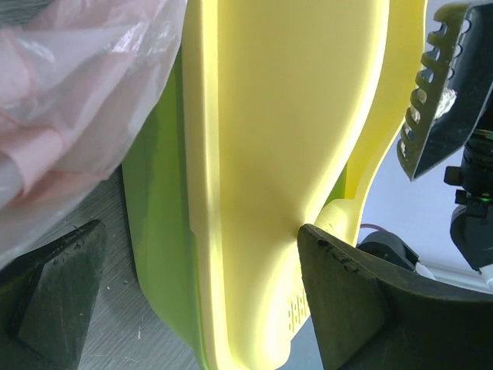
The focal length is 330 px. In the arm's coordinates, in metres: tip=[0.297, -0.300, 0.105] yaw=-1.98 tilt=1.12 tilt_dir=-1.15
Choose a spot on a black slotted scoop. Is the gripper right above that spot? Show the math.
Black slotted scoop: pixel (484, 30)
Spot straight below the gripper: (83, 204)
Gap right in the image ≈ 0.175 m
Gap up in the image ≈ 0.109 m
Image right, in the arm's axes = (cos(yaw), sin(yaw)) = (cos(-1.98), sin(-1.98)) = (-0.398, -0.917)
Image up, in the arm's axes = (-sin(yaw), cos(yaw)) = (0.917, -0.398)
Move = gap right × image right + gap up × image up = 0.175 × (-0.398, -0.917) + 0.109 × (0.917, -0.398) = (0.030, -0.204) m
Goal = tip + move = (0.297, -0.300) + (0.030, -0.204) = (0.327, -0.504) m
Distance to move = √(0.030² + (-0.204)²) = 0.206 m
Lined up (within 0.02 m)? 0.206 ≥ 0.02, so no
